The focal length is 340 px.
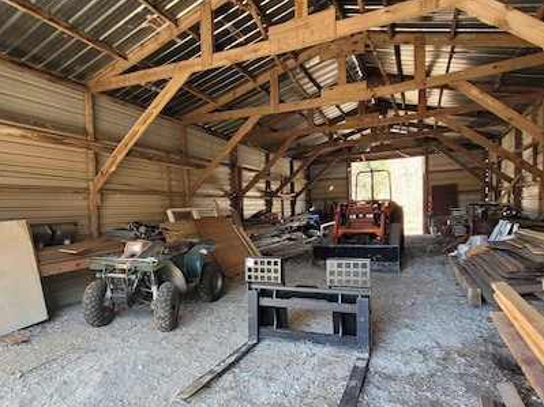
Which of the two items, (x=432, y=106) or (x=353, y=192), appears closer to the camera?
(x=432, y=106)

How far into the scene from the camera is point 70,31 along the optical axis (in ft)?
15.2

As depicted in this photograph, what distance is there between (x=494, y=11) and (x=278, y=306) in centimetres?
353

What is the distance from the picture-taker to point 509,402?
201cm

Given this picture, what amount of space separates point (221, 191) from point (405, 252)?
5.34m

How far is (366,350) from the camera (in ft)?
9.66

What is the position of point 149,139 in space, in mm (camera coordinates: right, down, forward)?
(-2659, -1332, 7349)

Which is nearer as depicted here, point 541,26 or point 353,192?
point 541,26

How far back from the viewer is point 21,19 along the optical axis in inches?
171

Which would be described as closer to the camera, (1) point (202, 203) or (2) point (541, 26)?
(2) point (541, 26)

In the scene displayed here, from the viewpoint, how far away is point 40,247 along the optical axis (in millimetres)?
4608

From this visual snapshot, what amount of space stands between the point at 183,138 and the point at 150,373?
6.42 meters

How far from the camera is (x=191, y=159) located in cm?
857

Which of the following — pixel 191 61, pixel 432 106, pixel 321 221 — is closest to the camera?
pixel 191 61

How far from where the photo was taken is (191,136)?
871cm

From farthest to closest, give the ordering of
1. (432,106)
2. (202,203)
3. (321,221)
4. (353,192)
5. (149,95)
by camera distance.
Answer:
(353,192), (321,221), (432,106), (202,203), (149,95)

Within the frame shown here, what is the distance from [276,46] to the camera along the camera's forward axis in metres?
4.48

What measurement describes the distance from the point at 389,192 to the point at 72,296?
14236mm

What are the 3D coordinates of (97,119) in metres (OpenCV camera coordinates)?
(-3.15, -1.48, 6.13)

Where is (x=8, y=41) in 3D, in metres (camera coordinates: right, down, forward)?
(-3.49, -2.11, 4.57)

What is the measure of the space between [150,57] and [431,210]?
1270 cm

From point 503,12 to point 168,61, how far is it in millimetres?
4933

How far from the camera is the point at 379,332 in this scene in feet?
11.4
